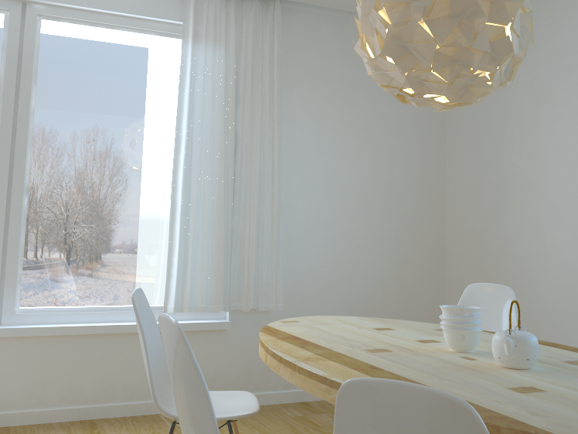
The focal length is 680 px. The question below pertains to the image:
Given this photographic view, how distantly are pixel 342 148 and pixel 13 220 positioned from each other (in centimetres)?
221

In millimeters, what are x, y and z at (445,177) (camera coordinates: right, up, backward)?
(1196, 301, -5211)

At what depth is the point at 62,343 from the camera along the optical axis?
4.10 meters

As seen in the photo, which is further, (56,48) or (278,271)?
(278,271)

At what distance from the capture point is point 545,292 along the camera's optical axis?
14.0ft

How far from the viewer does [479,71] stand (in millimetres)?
2256

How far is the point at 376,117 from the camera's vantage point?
4.97m

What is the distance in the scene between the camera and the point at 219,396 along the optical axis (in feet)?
9.40

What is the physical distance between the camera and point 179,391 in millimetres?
1906

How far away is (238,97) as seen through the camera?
4.49 metres

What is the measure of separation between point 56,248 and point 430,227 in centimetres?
266

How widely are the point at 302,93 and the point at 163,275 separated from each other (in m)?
1.55

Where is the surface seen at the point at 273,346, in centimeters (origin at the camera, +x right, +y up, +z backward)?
(-5, -46, -252)

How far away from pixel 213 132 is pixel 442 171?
186 cm

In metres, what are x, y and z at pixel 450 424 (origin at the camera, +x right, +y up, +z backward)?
(0.26, -0.33, -1.13)

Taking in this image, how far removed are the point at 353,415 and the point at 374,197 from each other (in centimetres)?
378

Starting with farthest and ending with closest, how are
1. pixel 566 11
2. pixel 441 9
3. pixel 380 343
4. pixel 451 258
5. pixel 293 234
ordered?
pixel 451 258, pixel 293 234, pixel 566 11, pixel 380 343, pixel 441 9

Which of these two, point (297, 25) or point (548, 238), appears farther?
point (297, 25)

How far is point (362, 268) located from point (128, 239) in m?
1.65

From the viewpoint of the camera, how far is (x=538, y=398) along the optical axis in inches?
72.8

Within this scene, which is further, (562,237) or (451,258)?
(451,258)

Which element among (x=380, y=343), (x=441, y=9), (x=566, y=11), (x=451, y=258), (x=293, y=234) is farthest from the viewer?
(x=451, y=258)

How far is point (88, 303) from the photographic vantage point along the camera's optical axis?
4.25m
